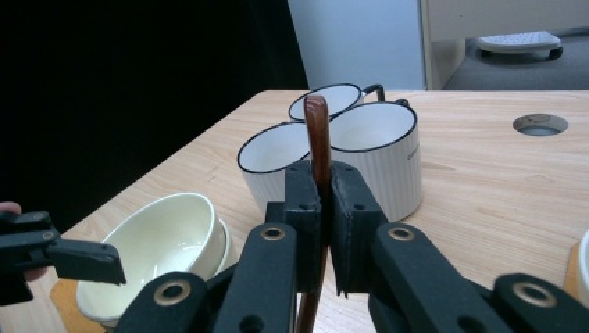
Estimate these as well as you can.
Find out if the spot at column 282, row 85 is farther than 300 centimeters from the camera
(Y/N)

N.

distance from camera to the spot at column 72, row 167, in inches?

46.5 inches from the camera.

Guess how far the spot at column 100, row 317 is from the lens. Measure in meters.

0.203 meters from the camera.

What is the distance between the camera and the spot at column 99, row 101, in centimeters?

That's 120.6 centimeters.

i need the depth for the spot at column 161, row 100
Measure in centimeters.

Roughly 139.2 centimeters from the viewpoint.

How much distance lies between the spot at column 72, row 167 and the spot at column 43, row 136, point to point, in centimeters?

Best guess: 14.7 centimeters.

